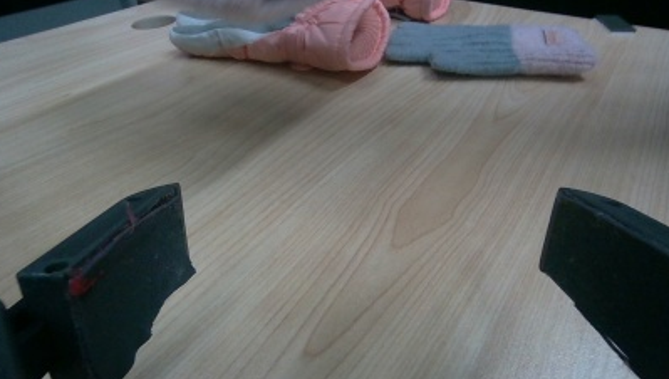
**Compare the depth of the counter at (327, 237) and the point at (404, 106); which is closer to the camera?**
The counter at (327, 237).

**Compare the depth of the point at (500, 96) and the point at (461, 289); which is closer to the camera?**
The point at (461, 289).

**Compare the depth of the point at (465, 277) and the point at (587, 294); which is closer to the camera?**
The point at (587, 294).

